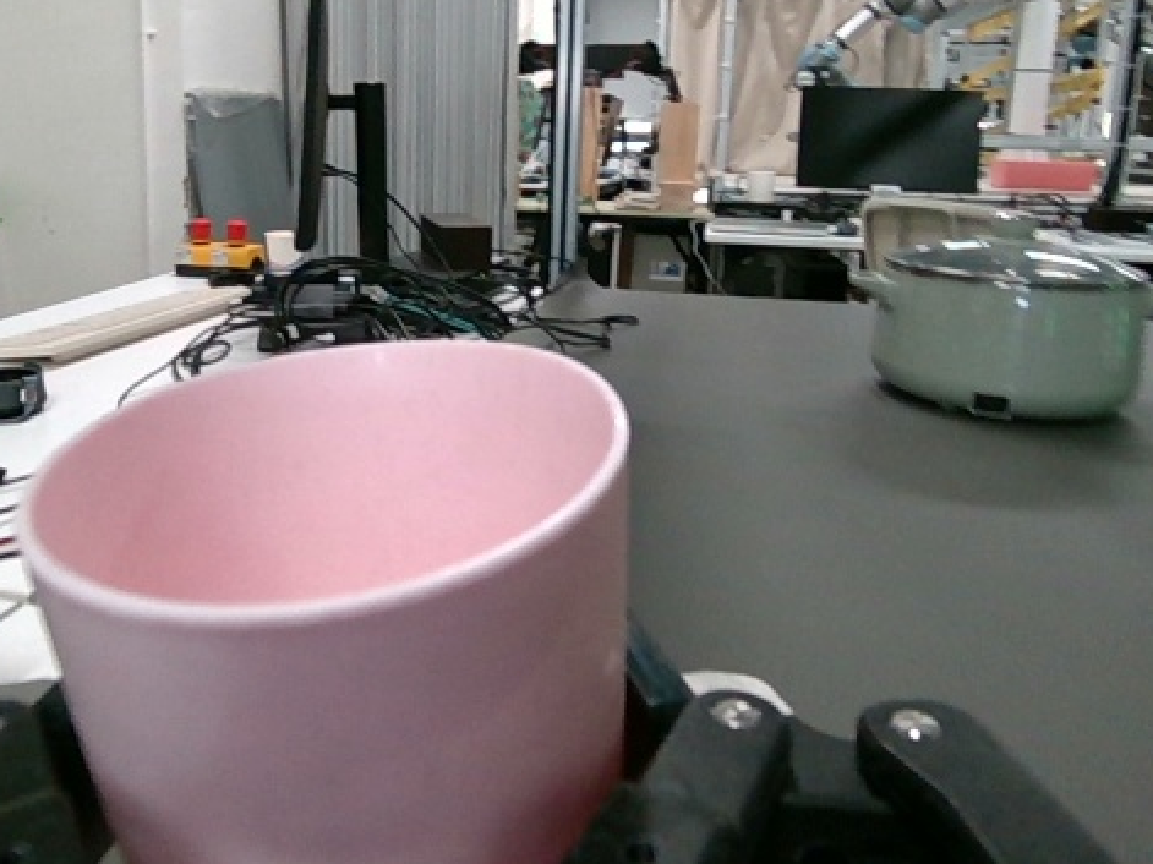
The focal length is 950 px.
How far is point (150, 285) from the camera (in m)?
1.673
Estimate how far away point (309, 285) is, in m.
1.220
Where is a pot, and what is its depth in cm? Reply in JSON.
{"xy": [995, 326], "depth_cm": 89.3}
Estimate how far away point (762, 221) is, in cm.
278.8
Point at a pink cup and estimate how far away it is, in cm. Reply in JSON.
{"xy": [331, 571], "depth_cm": 14.7}
